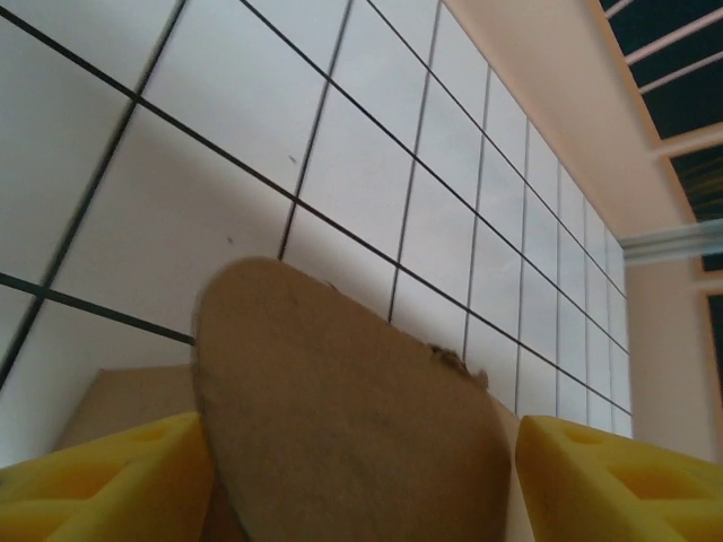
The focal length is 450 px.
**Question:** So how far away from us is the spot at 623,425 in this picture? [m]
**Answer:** The camera is 0.671 m from the spot at 623,425.

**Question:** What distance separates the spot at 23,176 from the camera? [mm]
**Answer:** 174 mm or so.

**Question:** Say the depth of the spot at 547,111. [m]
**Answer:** Approximately 0.597 m.

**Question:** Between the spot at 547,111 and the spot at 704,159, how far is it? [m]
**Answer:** Approximately 0.256 m.

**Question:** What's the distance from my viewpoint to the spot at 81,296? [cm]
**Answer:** Around 18.3 cm.

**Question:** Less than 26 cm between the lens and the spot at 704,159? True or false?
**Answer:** false

